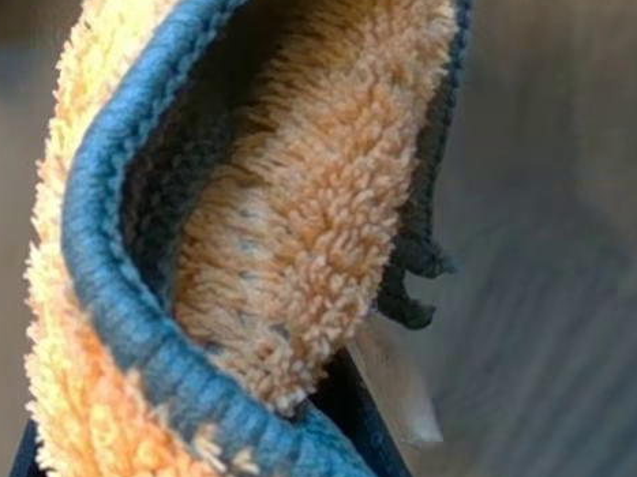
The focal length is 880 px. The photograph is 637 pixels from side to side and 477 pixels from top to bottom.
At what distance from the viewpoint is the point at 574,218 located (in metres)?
0.206

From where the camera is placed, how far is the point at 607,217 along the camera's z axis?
20.1cm

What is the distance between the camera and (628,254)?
20.0 centimetres

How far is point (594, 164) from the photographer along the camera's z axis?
200 millimetres

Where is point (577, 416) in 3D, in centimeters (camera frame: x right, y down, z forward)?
(5.8, 4.2, 21.9)

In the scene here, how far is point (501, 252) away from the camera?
0.722 feet

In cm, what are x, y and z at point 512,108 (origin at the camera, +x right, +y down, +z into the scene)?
(4.0, -2.8, 20.9)

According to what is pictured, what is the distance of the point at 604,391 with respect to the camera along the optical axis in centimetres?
21.3

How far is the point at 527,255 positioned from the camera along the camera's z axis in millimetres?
216

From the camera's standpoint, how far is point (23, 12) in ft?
1.094

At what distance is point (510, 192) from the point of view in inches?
8.44

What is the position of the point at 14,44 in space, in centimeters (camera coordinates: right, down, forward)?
(-12.2, -7.9, 34.5)
